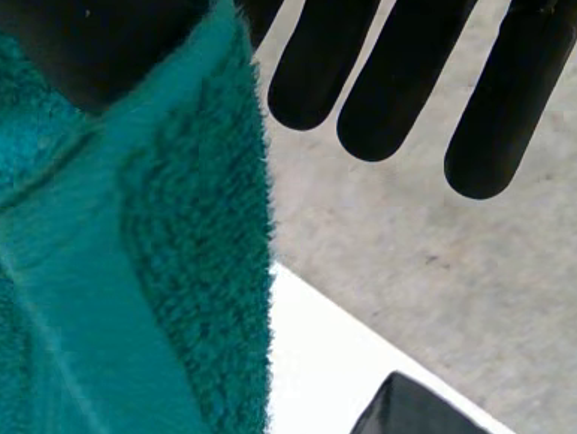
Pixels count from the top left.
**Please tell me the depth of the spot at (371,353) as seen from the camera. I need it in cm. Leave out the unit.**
62.0

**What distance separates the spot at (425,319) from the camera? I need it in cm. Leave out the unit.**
66.1

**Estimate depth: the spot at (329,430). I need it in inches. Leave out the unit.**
18.4

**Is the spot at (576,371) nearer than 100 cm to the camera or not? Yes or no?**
Yes.

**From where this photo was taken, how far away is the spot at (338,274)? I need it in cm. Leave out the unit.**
67.9

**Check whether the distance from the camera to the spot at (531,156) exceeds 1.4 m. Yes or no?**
No.

